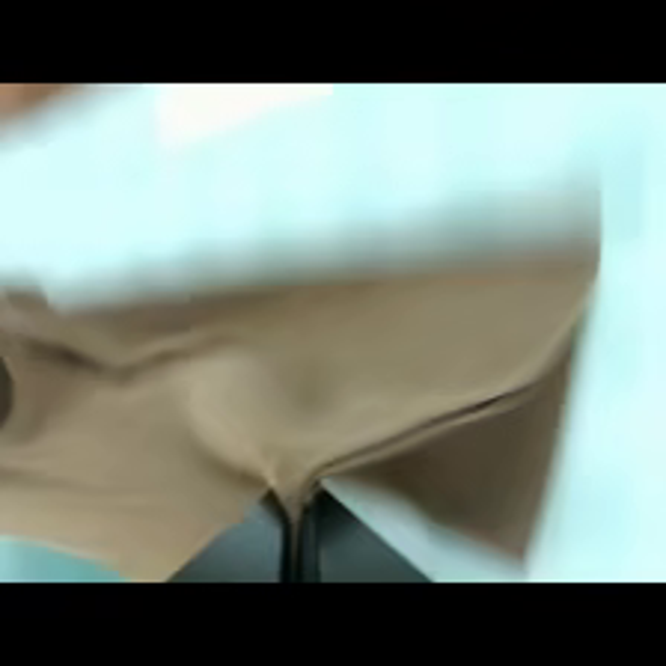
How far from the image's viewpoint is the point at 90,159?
56.3cm

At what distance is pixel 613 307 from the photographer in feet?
1.190

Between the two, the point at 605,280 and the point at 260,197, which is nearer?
the point at 605,280

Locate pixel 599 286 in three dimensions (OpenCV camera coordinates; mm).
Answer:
(166, -45, 366)

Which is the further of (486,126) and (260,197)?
(260,197)

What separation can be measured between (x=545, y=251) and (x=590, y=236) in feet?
0.078

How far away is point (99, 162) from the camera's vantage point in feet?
1.840

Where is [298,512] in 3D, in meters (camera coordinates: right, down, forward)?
(0.003, 0.039, 0.185)

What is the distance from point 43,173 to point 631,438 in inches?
19.02

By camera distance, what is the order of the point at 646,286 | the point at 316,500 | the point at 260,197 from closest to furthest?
1. the point at 316,500
2. the point at 646,286
3. the point at 260,197

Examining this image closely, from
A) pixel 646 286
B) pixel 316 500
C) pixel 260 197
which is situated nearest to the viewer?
pixel 316 500

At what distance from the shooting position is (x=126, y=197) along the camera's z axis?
0.549 m

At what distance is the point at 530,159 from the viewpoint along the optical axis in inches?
15.22

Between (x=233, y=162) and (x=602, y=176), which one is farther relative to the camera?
(x=233, y=162)

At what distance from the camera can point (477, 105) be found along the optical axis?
0.401 metres

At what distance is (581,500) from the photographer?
1.226ft

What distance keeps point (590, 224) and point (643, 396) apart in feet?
0.316

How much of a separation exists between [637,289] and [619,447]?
8.3 centimetres

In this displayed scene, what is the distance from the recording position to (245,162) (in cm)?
51.7

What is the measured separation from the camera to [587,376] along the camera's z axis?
1.216ft

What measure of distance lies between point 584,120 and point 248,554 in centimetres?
33.0

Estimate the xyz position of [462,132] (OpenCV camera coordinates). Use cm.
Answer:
(10.3, -14.2, 40.8)
